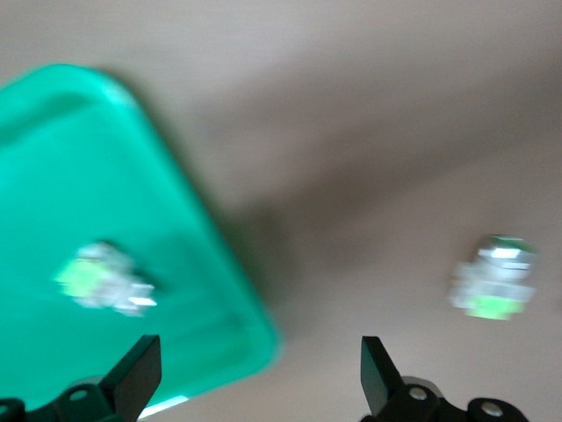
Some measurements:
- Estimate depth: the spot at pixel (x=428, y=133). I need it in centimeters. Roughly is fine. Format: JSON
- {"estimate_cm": 24}
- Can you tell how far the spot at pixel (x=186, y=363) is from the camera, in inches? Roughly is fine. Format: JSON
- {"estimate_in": 12}
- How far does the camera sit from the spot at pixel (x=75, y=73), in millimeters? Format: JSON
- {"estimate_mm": 198}
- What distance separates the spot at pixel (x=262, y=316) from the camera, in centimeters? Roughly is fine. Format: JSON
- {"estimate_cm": 27}
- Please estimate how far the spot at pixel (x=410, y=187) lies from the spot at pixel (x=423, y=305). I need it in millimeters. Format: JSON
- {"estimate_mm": 118}
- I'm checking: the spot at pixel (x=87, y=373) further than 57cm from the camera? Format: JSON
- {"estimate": false}
